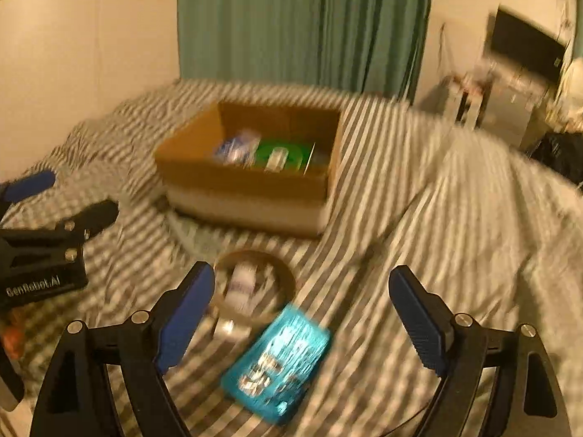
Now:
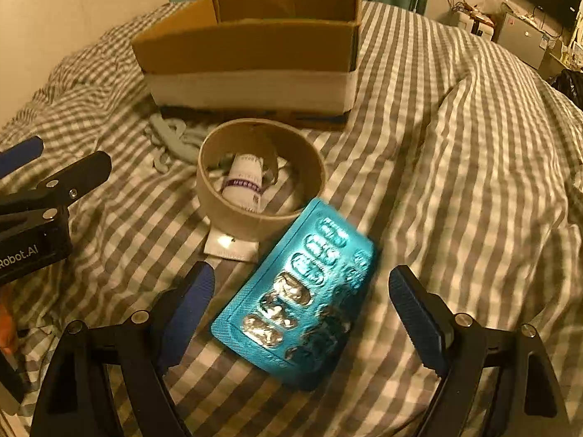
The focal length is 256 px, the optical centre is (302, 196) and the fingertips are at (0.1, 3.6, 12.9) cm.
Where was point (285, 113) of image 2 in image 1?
[273, 229]
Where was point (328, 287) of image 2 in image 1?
[293, 362]
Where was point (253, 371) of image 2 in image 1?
[243, 410]
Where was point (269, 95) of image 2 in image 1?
[262, 215]
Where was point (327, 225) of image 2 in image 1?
[296, 323]
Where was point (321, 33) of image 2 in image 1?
[301, 181]
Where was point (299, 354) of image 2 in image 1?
[273, 402]
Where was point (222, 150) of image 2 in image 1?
[225, 264]
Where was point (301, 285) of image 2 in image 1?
[276, 360]
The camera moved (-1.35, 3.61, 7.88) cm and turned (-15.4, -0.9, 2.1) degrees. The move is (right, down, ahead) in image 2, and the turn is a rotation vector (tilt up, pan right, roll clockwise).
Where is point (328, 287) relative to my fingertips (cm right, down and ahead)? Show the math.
In image 1: (293, 362)
Lens distortion: too large to triangulate
Depth: about 12.9 cm
Right of the camera: about 1.4 cm
Down from the camera: about 4.8 cm
From the fingertips = (right, down, depth) - fingertips = (1.4, 4.8, 12.9) - (0.1, 3.6, 12.9) = (1.3, 1.2, 0.0) cm
If I closed now, would that point be between the fingertips? maybe
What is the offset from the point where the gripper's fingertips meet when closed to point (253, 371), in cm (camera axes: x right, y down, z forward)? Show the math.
In image 1: (243, 410)
Lens distortion: too large to triangulate
Depth: about 11.2 cm
Right of the camera: about -2.6 cm
Down from the camera: about 9.4 cm
From the fingertips = (right, down, depth) - fingertips = (-2.6, 9.4, 11.2) - (0.1, 3.6, 12.9) = (-2.7, 5.8, -1.7) cm
If I closed now, would that point be between the fingertips? no
